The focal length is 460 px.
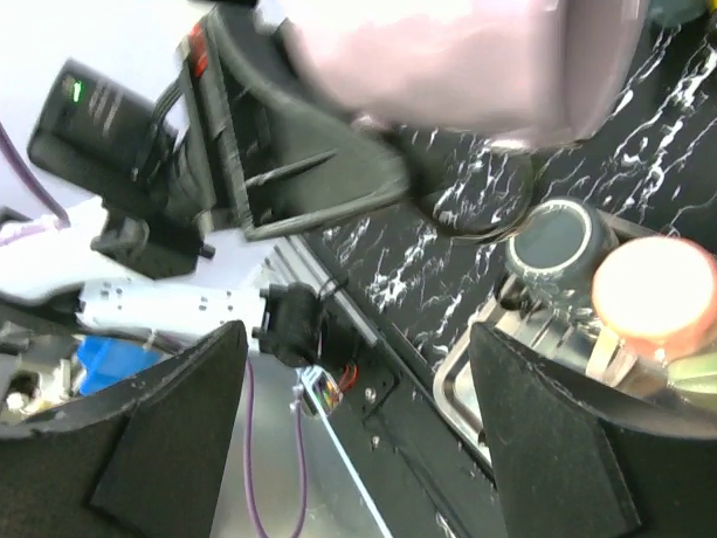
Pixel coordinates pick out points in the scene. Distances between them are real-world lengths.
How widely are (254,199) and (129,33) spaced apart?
535 mm

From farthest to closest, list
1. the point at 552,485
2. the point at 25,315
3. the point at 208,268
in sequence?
the point at 208,268
the point at 25,315
the point at 552,485

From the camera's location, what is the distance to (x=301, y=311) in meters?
0.52

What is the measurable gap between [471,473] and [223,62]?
0.41 meters

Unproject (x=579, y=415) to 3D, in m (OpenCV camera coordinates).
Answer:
(0.036, 0.024, 0.073)

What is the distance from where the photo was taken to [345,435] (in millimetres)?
560

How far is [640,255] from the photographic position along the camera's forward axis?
33.1 cm

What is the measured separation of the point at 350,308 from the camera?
0.65m

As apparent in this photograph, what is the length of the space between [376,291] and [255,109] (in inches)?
17.65

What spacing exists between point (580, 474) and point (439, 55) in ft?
0.30

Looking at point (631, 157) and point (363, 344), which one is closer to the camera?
point (631, 157)

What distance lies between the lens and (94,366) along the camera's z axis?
0.92 meters

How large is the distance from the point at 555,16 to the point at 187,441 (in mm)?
120

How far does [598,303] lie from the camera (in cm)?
33.9

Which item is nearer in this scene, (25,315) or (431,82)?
(431,82)

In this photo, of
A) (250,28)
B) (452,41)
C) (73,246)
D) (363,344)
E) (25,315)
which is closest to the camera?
(452,41)

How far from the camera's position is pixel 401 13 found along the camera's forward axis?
0.11 metres

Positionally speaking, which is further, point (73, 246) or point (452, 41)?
point (73, 246)

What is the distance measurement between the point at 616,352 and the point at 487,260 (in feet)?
0.67

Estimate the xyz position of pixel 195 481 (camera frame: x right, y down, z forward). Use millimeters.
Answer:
(-37, 48, 104)

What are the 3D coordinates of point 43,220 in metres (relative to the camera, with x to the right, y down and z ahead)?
(-0.283, -0.044, 0.410)

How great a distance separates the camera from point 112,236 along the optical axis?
32.5 cm

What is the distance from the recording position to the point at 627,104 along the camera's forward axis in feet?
1.60
